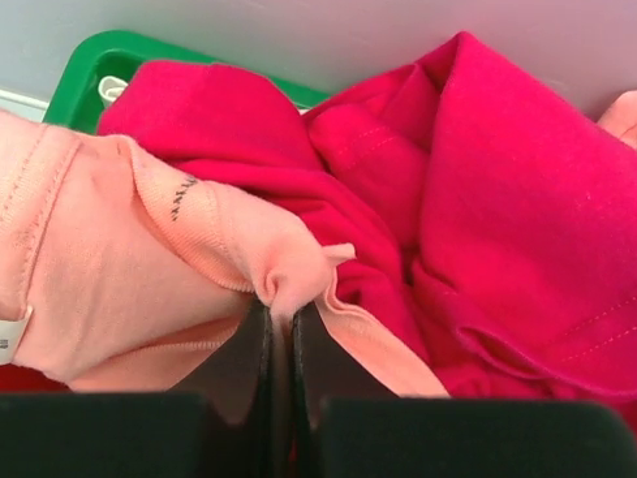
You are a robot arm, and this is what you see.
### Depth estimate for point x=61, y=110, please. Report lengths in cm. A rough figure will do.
Looks like 19 cm.

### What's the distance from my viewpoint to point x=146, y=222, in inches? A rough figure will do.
About 5 in.

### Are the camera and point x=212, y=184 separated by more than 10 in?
no

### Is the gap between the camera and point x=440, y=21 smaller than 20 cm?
yes

